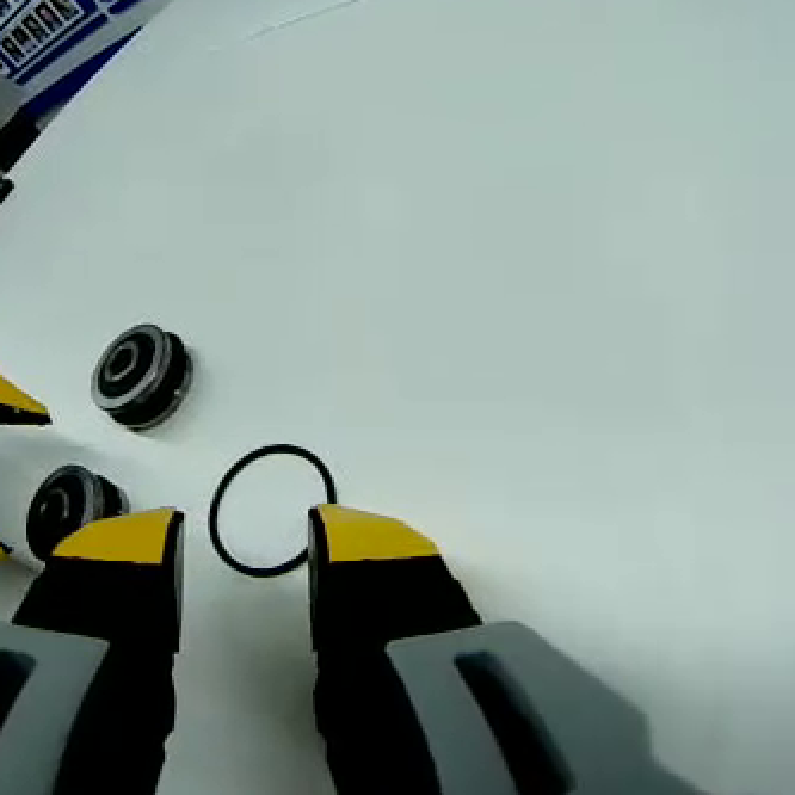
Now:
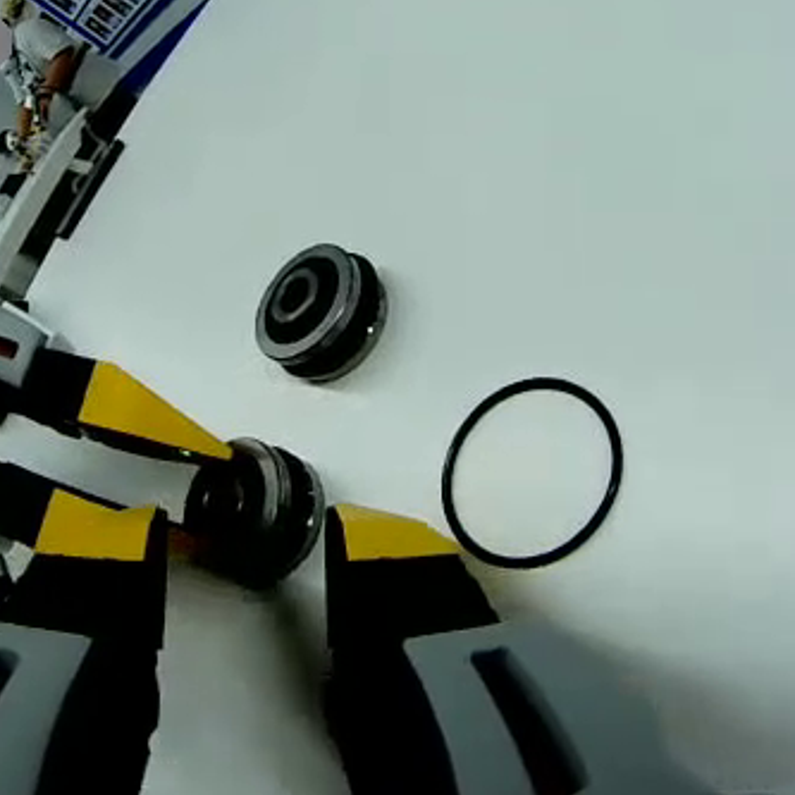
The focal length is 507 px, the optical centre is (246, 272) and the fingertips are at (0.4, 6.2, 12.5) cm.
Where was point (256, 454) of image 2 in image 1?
[82, 478]
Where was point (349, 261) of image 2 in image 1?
[164, 339]
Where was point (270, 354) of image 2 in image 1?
[99, 404]
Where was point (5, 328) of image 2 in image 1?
out of view
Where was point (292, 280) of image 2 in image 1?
[121, 349]
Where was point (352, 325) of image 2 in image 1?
[160, 389]
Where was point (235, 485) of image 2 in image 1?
[63, 499]
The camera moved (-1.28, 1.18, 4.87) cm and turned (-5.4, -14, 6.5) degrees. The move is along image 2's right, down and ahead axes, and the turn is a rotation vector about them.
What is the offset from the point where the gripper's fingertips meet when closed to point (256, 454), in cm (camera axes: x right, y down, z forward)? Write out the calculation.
Same point in image 1: (82, 478)
Lens distortion: too large to triangulate
Depth by eye ≈ 13.4 cm
Right of the camera ≈ 0.3 cm
Down from the camera ≈ 5.0 cm
Offset = (right, down, depth) - fingertips = (0.3, 5.0, 13.4) - (0.4, 6.2, 12.5) = (-0.1, -1.2, 0.9) cm
Is that point where the fingertips would close? maybe
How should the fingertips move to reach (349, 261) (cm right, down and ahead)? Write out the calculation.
Same point in image 1: (164, 339)
Lens distortion: small
Corrected for the turn = (164, 339) rotated by (5.4, 14, -6.5) degrees = (294, 292)
Parallax in x = 294 - 349 = -55 px
Pixels from centre = 294 - 246 = 48 px
Depth = (focal length * move right - pixels from centre * move ahead) / parallax = (507 * (-1.28) - 48 * 4.87) / (-55) = (-648.96 - 233.76) / (-55) = -882.72 / (-55) = 16.0 cm
Right of the camera = (x - centre x) * depth / focal length = (349 - 246) * 16.0 / 507 = 3.3 cm
Down from the camera = (y - centre y) * depth / focal length = (261 - 272) * 16.0 / 507 = -0.3 cm
Offset = (right, down, depth) - fingertips = (3.3, -0.3, 16.0) - (0.4, 6.2, 12.5) = (2.9, -6.5, 3.5) cm
Is that point where the fingertips would close? no
